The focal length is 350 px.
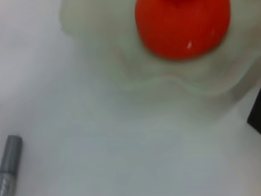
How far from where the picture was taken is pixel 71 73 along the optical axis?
0.34 meters

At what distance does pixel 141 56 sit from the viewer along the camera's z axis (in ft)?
1.10

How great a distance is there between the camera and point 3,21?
1.268ft

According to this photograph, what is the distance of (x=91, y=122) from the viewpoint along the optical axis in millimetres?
318

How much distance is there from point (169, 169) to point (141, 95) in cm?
7.5

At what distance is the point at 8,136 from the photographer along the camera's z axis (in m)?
0.31

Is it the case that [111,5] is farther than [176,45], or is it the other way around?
[111,5]

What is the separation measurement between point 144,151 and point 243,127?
0.287ft

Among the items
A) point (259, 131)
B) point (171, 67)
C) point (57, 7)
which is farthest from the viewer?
point (57, 7)

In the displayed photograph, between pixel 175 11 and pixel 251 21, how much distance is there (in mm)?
86

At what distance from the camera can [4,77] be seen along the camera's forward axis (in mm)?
353

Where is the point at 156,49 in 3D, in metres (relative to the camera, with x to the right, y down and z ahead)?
(0.024, -0.044, 0.317)

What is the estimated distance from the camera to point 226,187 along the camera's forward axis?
27.5 cm

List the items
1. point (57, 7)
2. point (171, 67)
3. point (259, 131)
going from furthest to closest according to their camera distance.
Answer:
point (57, 7) → point (171, 67) → point (259, 131)

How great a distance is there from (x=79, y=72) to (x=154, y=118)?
0.09 metres

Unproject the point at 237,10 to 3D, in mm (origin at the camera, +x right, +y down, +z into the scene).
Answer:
(105, -86, 342)

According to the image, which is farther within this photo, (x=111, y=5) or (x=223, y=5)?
(x=111, y=5)

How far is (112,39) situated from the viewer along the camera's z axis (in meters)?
0.34

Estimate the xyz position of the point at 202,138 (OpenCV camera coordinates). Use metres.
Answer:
(0.061, 0.034, 0.297)

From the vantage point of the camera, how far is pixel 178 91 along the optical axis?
320mm

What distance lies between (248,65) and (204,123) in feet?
0.22

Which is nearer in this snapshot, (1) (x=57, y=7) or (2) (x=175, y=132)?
(2) (x=175, y=132)

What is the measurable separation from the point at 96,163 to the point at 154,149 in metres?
0.05
